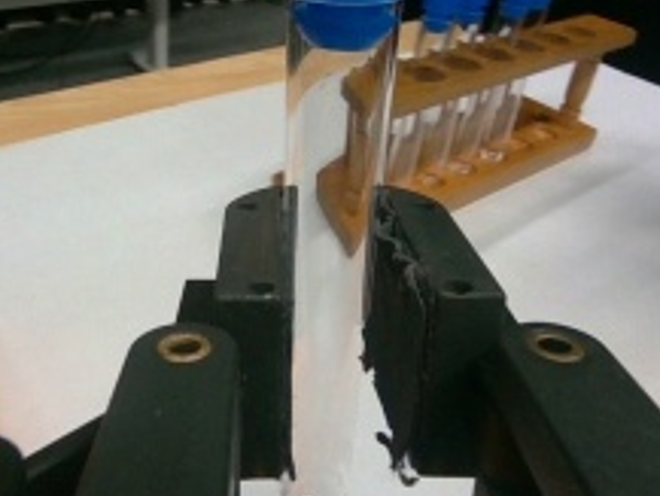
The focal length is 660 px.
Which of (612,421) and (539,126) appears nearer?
(612,421)

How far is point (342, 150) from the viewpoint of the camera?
75 millimetres

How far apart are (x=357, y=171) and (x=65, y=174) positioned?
1.075 feet

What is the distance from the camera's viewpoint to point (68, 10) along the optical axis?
2105mm

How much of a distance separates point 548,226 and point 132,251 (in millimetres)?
235

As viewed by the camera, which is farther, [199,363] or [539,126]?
[539,126]

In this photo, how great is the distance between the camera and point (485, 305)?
0.249 feet

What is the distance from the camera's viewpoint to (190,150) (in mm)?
405

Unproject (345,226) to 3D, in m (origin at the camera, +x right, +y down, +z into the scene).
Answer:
(0.002, -0.003, 0.081)

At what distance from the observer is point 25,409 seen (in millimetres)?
238

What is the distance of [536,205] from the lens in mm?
411

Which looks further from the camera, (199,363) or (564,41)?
(564,41)

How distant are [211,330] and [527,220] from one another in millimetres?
348

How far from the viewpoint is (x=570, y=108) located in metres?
0.468

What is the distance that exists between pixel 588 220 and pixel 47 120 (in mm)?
362

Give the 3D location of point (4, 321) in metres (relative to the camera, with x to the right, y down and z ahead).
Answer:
(-0.138, 0.031, 0.270)

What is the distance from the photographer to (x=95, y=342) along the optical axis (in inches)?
10.61
